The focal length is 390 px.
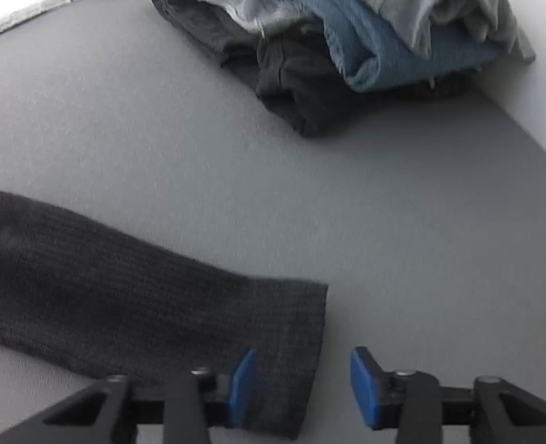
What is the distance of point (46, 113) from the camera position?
10.89 inches

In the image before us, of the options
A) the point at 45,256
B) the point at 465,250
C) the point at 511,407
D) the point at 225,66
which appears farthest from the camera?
the point at 225,66

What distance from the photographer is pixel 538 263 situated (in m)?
0.237

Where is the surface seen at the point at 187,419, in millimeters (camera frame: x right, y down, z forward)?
(-18, 39, 68)

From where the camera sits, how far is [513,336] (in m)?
0.200

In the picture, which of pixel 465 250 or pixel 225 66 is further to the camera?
pixel 225 66

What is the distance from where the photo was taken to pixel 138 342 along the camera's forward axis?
0.553 feet

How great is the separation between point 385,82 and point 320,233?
0.395 ft

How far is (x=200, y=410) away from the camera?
7.2 centimetres

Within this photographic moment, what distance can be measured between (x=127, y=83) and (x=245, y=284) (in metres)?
0.222

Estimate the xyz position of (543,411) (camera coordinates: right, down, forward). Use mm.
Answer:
(57, 39, 60)

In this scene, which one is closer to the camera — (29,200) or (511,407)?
(511,407)

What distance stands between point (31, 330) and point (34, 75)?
0.271 metres

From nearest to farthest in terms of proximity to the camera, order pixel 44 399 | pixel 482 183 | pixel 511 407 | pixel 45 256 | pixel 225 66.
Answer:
1. pixel 511 407
2. pixel 44 399
3. pixel 45 256
4. pixel 482 183
5. pixel 225 66

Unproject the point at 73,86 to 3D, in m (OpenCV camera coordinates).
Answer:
(-0.180, -0.124, 0.300)

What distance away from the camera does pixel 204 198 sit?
237 millimetres

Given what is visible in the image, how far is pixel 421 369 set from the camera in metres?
0.184

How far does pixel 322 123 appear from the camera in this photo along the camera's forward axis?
0.284m

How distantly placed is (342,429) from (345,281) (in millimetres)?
82

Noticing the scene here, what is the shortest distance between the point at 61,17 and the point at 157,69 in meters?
0.220

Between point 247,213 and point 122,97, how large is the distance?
159 millimetres

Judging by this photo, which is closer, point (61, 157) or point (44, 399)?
point (44, 399)

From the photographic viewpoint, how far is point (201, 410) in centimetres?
7.2
